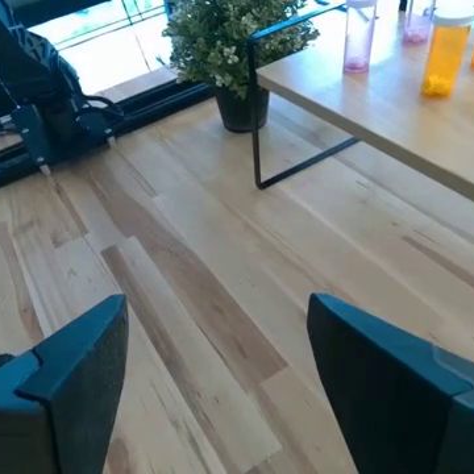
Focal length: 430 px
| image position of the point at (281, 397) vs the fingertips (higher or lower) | lower |
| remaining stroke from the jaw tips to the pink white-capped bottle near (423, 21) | 0.350 m |
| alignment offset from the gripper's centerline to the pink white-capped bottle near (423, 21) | right 0.213 m, up 0.107 m |
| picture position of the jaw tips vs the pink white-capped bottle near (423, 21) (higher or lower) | lower |
